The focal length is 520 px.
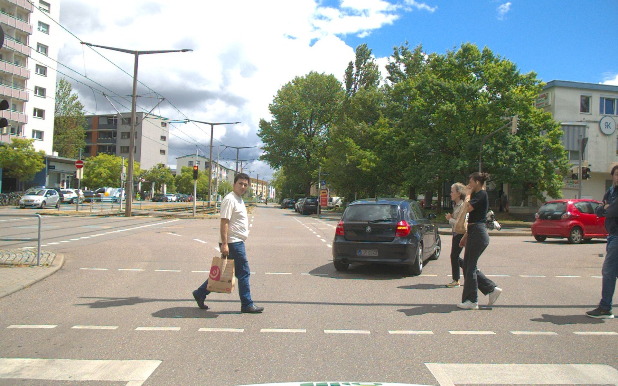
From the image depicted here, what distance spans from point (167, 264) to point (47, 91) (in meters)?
69.6

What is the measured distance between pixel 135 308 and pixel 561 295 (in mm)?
6212

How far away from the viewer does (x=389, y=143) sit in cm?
4260

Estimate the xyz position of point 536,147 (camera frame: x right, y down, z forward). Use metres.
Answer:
(14.70, -2.69, 34.34)

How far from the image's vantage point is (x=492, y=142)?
3372cm

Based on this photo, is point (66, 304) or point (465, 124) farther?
point (465, 124)

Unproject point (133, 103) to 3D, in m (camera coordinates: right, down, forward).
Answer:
(-10.87, -4.94, 31.34)

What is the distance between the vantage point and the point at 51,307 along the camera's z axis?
6.70 meters

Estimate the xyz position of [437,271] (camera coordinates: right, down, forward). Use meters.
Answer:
(2.43, 1.55, 10.26)

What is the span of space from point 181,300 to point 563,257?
9.84 meters

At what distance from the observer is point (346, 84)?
7888cm

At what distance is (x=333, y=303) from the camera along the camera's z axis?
24.0 ft

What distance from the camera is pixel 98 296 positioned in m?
7.43

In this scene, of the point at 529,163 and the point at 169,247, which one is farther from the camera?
the point at 529,163

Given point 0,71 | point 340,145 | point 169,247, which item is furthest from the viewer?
point 0,71

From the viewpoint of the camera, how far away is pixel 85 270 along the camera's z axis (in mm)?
9602

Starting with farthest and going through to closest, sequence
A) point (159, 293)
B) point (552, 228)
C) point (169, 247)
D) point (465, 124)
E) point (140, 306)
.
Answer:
point (465, 124) → point (552, 228) → point (169, 247) → point (159, 293) → point (140, 306)

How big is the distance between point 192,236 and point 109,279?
30.9 ft

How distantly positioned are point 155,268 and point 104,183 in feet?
204

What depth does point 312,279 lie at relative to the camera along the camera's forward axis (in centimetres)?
923

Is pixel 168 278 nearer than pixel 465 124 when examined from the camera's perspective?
Yes

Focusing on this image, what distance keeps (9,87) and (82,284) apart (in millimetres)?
67539

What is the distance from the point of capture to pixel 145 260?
11198mm
